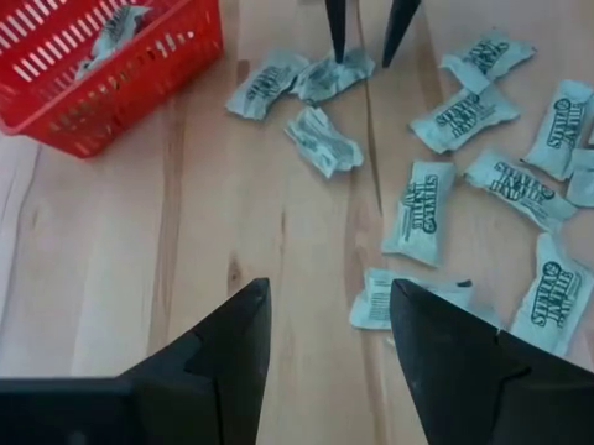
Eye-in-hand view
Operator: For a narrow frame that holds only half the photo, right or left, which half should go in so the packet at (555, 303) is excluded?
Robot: left
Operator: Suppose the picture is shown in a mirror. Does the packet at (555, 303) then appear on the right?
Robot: no
